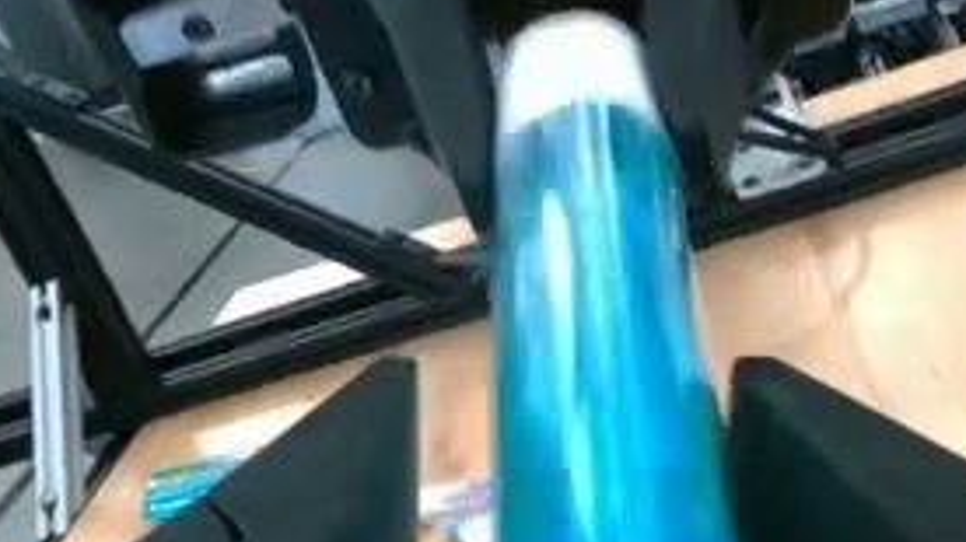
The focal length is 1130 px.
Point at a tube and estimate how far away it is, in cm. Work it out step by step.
Location: (607, 452)
Edge pixels: (493, 417), (714, 403)
Size in pixels = sqrt((714 - 493)**2 + (417 - 403)**2) = 221 px
True size ~ 2.0 cm
Depth = focal length * true size / size in pixels = 1130 * 2.0 / 221 = 10.2 cm
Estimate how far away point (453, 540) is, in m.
0.457
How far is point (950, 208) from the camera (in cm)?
55.4
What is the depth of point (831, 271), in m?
0.542
